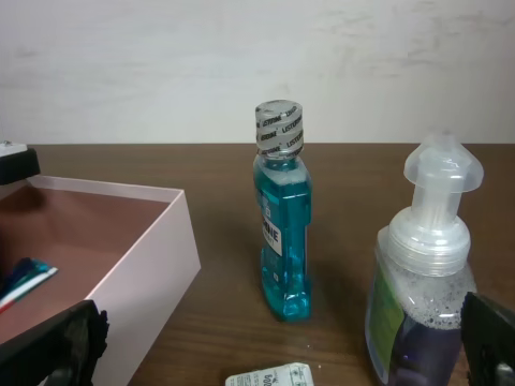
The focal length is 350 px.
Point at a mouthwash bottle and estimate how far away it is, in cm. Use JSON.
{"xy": [281, 173], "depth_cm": 23.1}
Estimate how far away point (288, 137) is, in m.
0.225
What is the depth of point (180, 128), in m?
0.647
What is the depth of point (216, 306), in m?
0.312
